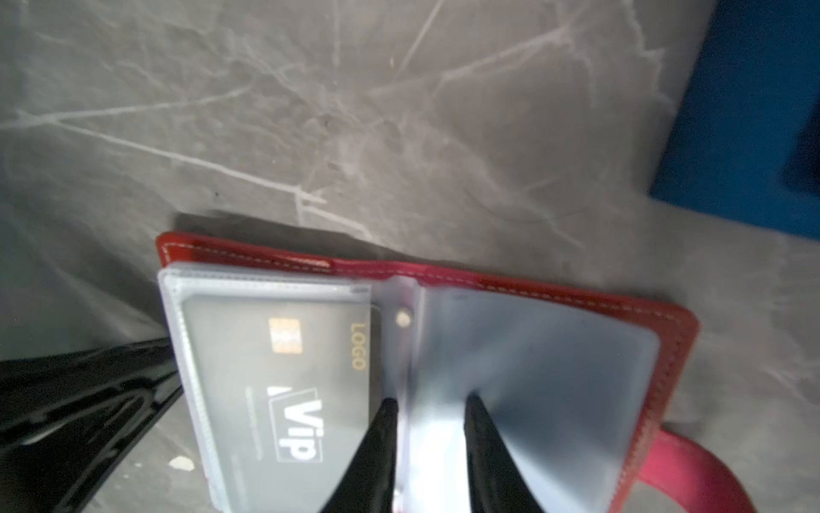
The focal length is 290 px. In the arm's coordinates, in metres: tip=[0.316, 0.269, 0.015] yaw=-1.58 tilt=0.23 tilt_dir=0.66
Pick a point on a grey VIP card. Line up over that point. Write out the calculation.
Grey VIP card: pixel (283, 358)
Going straight down, the gripper lands at: (421, 415)
Offset right in the image ≈ -0.042 m
Offset up in the image ≈ 0.022 m
Image right, in the arm's axes = (cos(yaw), sin(yaw)) = (cos(-1.58), sin(-1.58)) = (-0.009, -1.000)
Image up, in the arm's axes = (-sin(yaw), cos(yaw)) = (1.000, -0.009)
Move = offset right × image right + offset up × image up = -0.042 × (-0.009, -1.000) + 0.022 × (1.000, -0.009) = (0.022, 0.042) m
New position = tip + move = (0.316, 0.269) + (0.022, 0.042) = (0.338, 0.311) m
Length of the move = √(0.022² + 0.042²) = 0.047 m
Lined up before the move (within 0.02 m)? 0.047 ≥ 0.02, so no
